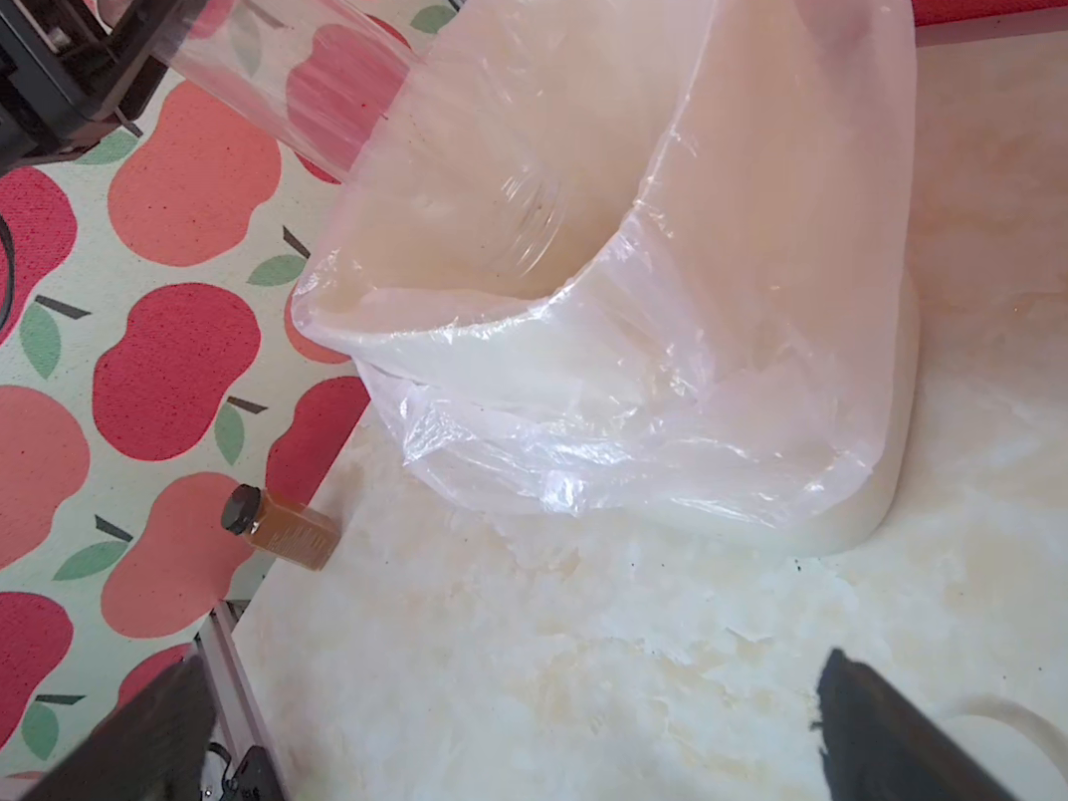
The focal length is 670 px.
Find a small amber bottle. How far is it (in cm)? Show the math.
Pixel: (278, 527)
Opposite edges: (225, 506), (335, 548)
Size in the image = sqrt((335 - 225)^2 + (548 - 506)^2) = 118 px
Real size ≈ 11.5 cm
Depth = focal length * real size / size in the image = 670 * 11.5 / 118 = 65.3 cm
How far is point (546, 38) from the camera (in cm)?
34.3
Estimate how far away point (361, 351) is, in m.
0.266
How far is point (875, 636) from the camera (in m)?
0.332
